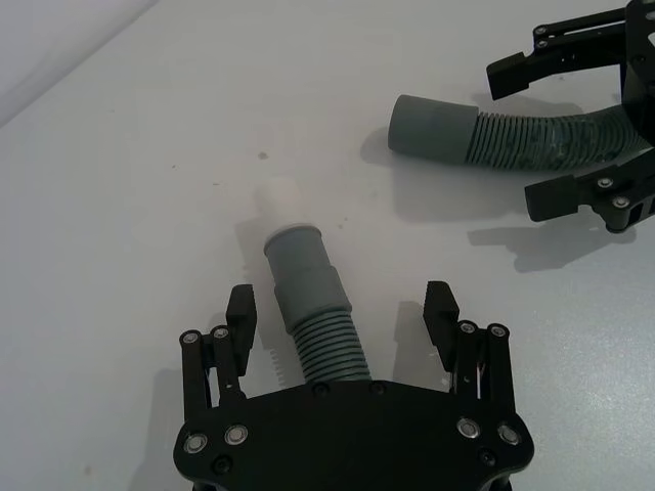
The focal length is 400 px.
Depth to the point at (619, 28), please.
That's 15.3 cm.
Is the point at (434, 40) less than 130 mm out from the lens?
No.
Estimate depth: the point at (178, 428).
It's about 11.3 cm away.
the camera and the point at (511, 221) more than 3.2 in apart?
Yes.
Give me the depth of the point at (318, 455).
Roughly 7.6 cm from the viewpoint.
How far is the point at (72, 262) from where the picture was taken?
I'd estimate 13.8 cm.
